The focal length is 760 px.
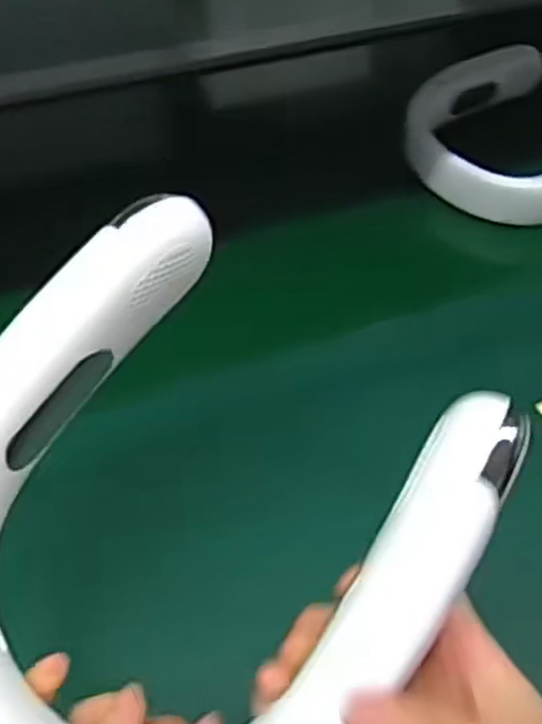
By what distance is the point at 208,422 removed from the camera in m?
0.573

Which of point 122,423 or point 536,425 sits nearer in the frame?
point 536,425

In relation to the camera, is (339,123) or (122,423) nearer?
(122,423)

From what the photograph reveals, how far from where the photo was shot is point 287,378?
0.565m

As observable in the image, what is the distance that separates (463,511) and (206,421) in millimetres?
347

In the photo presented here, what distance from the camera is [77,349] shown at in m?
0.307

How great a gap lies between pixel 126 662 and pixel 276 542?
0.422ft

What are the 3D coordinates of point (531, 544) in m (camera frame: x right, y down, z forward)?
(0.156, 0.109, 0.459)

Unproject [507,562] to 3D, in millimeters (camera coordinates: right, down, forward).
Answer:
(143, 120, 462)

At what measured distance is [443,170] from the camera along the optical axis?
63.0cm

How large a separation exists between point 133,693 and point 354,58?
1772 mm

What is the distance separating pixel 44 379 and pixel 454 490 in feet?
0.535

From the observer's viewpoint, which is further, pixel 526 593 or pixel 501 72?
pixel 501 72

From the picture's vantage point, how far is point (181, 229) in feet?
1.025

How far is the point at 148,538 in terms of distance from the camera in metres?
0.562

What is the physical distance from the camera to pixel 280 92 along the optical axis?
188.9 cm

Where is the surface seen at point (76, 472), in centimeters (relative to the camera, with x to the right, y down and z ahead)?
(-13.9, 7.8, 56.1)

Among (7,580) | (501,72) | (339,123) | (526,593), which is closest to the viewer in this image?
(526,593)

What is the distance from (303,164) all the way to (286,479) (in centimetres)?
153.8

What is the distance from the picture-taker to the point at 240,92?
6.242 ft

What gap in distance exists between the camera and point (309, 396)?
1.830 feet

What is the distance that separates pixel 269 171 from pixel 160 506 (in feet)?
5.113

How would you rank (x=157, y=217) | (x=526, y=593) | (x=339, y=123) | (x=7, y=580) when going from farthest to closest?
(x=339, y=123)
(x=7, y=580)
(x=526, y=593)
(x=157, y=217)
